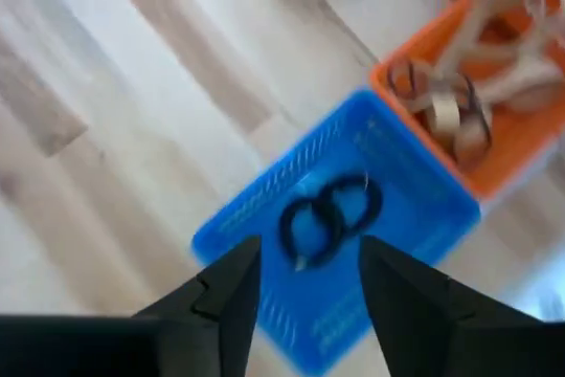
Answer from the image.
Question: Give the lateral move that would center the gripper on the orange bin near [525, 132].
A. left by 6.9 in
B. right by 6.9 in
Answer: B

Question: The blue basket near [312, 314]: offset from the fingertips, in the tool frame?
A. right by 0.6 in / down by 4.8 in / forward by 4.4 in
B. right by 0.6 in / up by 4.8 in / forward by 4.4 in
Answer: A

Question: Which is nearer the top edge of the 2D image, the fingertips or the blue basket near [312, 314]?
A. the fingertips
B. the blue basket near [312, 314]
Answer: A

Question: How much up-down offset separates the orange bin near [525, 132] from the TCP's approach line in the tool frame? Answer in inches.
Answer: up by 0.3 in

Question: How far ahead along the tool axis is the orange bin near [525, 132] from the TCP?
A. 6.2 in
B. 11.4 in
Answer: A

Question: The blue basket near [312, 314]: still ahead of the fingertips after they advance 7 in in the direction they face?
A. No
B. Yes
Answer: A

